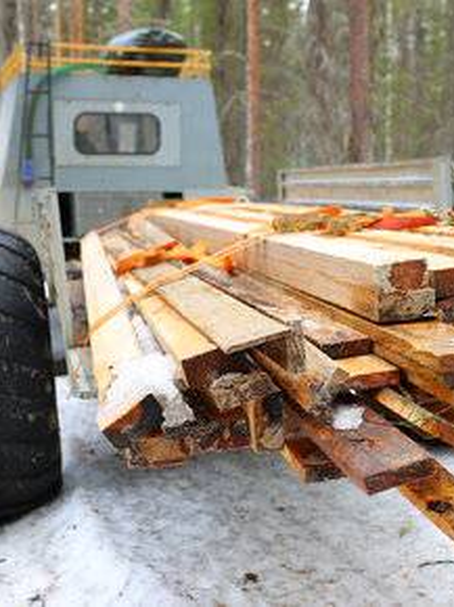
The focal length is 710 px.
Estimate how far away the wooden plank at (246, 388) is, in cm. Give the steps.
Edges: (209, 400), (268, 375)
Real span ≈ 15.7 cm
Span in the image = √((268 - 209)² + (400 - 375)²) = 64 px
Distance from the camera = focal length · real span / span in the image = 710 · 15.7 / 64 = 174.2 cm
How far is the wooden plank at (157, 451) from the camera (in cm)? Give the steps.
Edges: (124, 454), (187, 449)
Real span ≈ 16.9 cm
Span in the image = √((187 - 124)² + (454 - 449)²) = 63 px
Distance from the camera = focal length · real span / span in the image = 710 · 16.9 / 63 = 190.5 cm
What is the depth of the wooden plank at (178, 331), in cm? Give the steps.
Edges: (131, 275), (205, 387)
Real span ≈ 35.0 cm
Span in the image = √((205 - 131)² + (387 - 275)²) = 134 px
Distance from the camera = focal length · real span / span in the image = 710 · 35.0 / 134 = 185.4 cm
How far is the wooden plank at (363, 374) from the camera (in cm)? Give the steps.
Edges: (345, 380), (400, 371)
Real span ≈ 15.0 cm
Span in the image = √((400 - 345)² + (380 - 371)²) = 56 px
Distance from the camera = focal length · real span / span in the image = 710 · 15.0 / 56 = 190.2 cm
